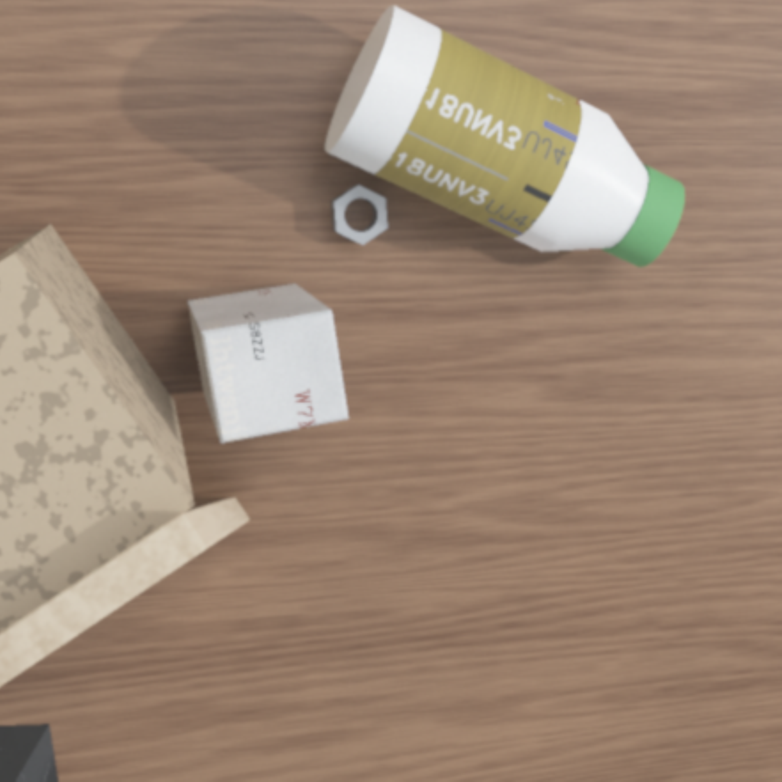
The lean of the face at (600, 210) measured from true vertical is 58°.
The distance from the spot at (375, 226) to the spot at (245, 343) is 8.7 cm.
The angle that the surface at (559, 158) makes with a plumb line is 86°.
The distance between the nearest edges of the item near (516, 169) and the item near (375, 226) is 0.8 cm.
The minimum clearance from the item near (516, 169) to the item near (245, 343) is 4.0 cm.
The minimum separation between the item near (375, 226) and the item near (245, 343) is 2.0 cm.
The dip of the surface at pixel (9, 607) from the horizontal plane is 0°.
